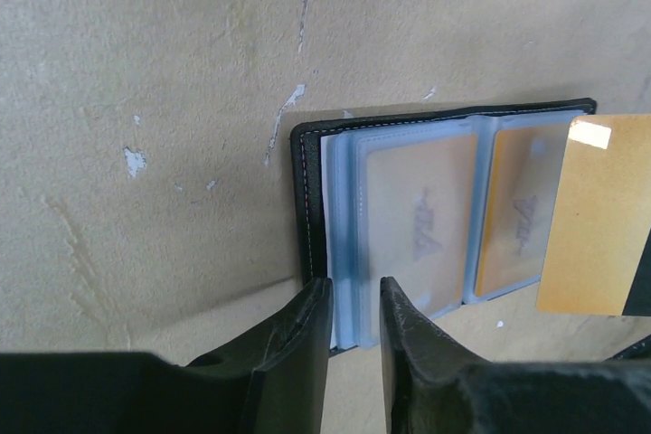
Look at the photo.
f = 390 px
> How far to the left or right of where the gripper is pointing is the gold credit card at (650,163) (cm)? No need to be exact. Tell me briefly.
Measured left/right from the fingertips, the gold credit card at (650,163) sits 10cm to the right.
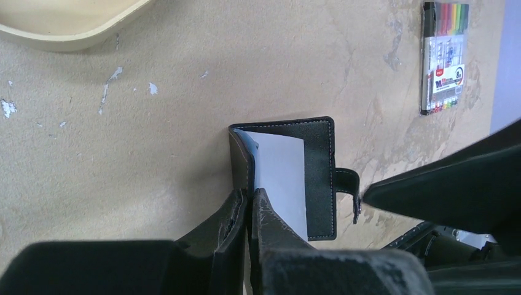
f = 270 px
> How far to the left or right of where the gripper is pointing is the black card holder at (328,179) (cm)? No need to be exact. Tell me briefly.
Measured left/right from the fingertips, the black card holder at (328,179) sits 6cm to the right.
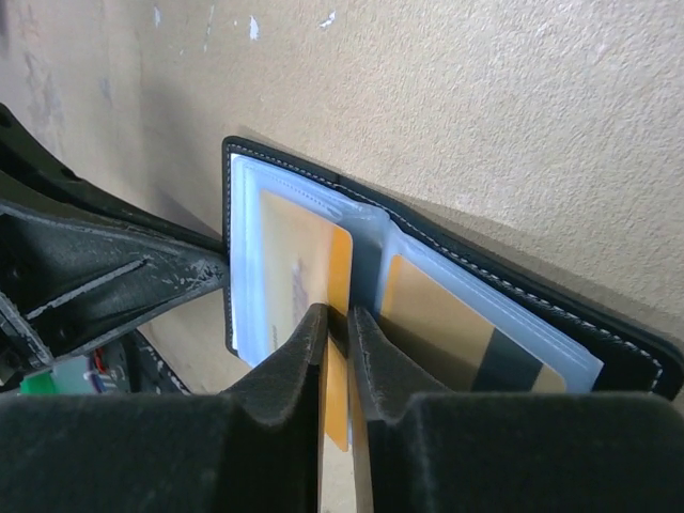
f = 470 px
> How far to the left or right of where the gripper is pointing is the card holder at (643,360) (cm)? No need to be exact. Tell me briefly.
Measured left/right from the fingertips, the card holder at (643,360) sits 6cm to the right.
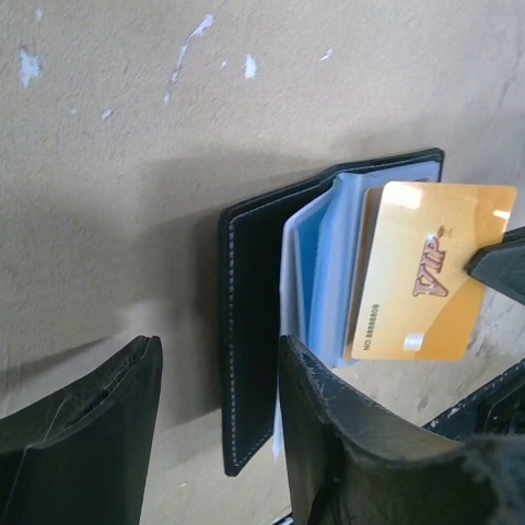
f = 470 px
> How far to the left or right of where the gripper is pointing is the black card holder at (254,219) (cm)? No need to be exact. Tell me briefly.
Measured left/right from the fingertips, the black card holder at (254,219) sits 1cm to the right.
